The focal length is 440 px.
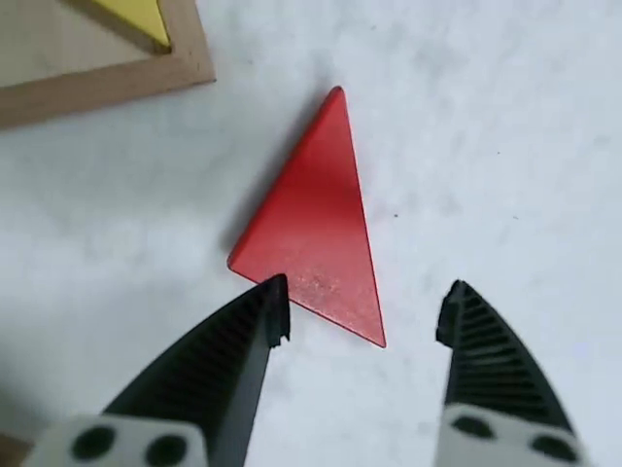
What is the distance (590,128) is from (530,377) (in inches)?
4.68

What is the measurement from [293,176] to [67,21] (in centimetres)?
7.5

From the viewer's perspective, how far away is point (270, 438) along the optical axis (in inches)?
6.75

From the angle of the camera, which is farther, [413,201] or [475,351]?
[413,201]

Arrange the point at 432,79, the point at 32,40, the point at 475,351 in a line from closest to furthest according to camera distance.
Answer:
1. the point at 475,351
2. the point at 32,40
3. the point at 432,79

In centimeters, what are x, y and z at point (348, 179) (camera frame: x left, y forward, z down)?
(-0.8, 14.4, -1.8)

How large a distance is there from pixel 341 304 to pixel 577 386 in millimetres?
125

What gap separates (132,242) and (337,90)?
0.08 m

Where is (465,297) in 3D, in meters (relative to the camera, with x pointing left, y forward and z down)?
(-0.037, 0.113, 0.016)

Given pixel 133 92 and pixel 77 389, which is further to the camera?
pixel 77 389

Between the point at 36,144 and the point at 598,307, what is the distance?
0.22 meters

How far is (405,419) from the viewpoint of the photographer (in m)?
0.18

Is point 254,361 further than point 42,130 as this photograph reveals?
No

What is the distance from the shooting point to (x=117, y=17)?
0.385 feet

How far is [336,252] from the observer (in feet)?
0.49

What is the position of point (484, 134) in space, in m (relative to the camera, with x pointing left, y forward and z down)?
(-0.058, 0.157, -0.035)

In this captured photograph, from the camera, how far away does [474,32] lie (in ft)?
0.48

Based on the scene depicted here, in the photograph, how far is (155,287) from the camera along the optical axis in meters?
0.15

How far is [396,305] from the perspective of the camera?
16.8cm

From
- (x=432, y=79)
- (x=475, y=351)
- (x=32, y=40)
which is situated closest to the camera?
(x=475, y=351)

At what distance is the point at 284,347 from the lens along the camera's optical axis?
0.534ft

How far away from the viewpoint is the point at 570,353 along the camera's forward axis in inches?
7.58

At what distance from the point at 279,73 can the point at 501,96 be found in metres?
0.08
